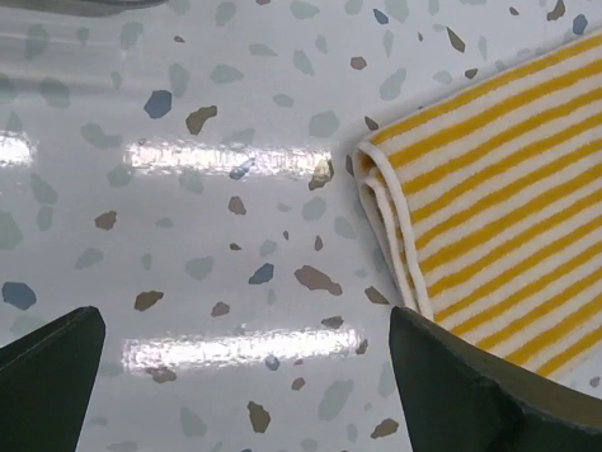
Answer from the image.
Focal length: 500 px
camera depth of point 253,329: 26.7 centimetres
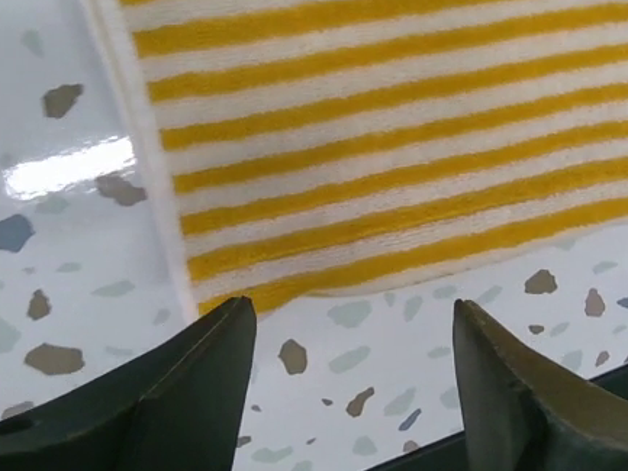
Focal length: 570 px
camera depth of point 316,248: 24.3 centimetres
